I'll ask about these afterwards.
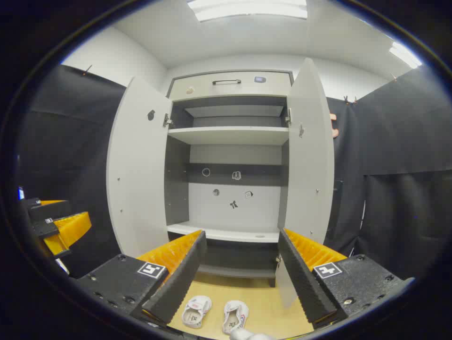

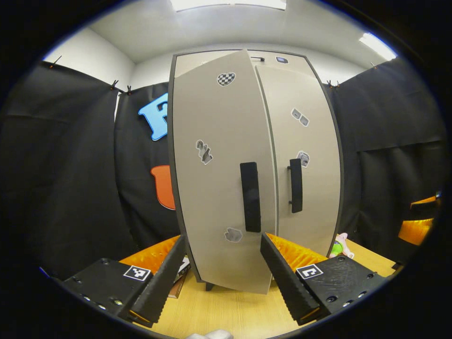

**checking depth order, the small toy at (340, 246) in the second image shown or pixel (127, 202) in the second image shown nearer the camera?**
The small toy at (340, 246) in the second image shown

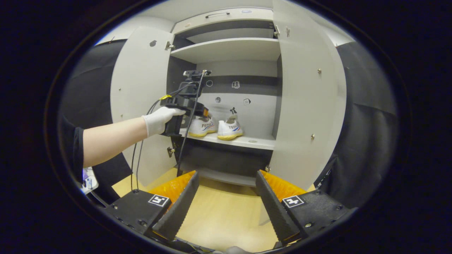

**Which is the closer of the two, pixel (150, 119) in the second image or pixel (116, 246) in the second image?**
Pixel (116, 246) in the second image

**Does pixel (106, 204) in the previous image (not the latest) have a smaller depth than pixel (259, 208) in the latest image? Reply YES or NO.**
NO

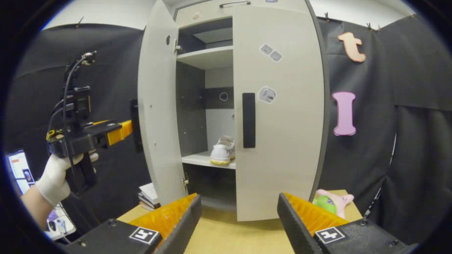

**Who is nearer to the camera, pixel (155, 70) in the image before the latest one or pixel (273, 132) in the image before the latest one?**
Pixel (155, 70) in the image before the latest one

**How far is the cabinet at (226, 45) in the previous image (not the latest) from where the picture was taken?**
34.5 centimetres

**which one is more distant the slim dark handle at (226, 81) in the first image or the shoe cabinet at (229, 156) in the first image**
The shoe cabinet

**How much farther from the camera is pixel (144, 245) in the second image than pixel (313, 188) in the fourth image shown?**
41.3 centimetres

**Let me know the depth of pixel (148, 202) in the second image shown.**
85.5 centimetres

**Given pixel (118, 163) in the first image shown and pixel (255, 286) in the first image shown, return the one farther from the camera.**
Pixel (255, 286) in the first image shown

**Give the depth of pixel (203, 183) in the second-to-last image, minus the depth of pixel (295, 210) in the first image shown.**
18.1 centimetres

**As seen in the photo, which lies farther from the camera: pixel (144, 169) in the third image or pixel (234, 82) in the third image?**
Pixel (234, 82) in the third image

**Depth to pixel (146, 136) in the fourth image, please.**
38.9 centimetres

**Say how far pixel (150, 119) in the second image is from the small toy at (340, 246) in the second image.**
141.9 centimetres

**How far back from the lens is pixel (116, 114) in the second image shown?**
76.4 centimetres

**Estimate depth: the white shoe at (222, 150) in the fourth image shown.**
52.4 centimetres

